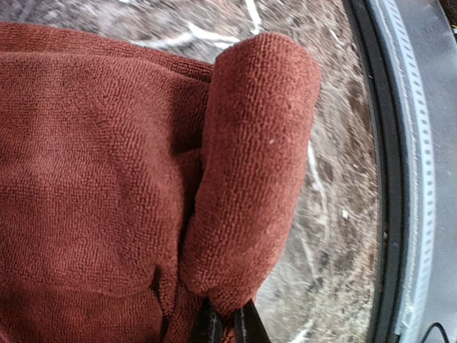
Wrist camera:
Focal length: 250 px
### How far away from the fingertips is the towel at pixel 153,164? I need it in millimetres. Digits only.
63

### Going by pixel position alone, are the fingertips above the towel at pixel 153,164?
no

